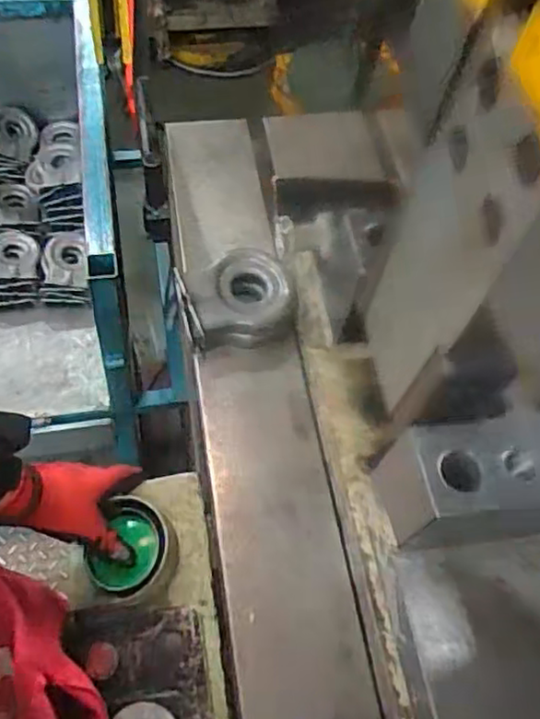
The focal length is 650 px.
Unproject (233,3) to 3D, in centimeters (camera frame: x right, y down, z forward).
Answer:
(-12.5, -123.1, 212.7)

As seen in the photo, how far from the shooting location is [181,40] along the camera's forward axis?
2.22 metres

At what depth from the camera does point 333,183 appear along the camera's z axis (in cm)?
81.6

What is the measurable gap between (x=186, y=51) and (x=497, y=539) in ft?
7.26

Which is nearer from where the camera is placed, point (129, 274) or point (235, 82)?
point (129, 274)

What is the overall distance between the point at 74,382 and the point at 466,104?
0.91 m

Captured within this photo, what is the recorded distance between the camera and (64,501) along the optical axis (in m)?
0.54

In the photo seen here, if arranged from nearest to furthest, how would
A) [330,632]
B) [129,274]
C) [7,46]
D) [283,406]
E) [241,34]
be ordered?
[330,632], [283,406], [7,46], [129,274], [241,34]

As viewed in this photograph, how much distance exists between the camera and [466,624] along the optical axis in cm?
47.9

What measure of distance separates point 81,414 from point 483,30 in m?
0.91

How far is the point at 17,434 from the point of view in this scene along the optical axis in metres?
0.54

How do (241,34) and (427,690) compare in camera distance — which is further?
(241,34)

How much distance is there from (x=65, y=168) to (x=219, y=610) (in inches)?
33.24

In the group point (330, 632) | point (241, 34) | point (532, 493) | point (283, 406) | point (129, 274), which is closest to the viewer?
point (532, 493)

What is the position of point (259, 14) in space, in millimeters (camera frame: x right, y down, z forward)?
(-37, -1215, 2176)

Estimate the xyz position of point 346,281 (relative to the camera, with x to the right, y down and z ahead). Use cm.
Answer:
(8.2, -8.6, 70.0)

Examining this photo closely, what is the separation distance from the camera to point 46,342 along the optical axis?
1124 millimetres

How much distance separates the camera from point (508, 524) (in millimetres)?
497

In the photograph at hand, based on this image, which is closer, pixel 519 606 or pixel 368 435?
pixel 519 606

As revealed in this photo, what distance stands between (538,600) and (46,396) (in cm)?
82.5

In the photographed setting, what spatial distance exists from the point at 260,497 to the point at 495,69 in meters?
0.44

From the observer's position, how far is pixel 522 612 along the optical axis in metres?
0.48

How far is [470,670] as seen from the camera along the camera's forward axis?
469 millimetres
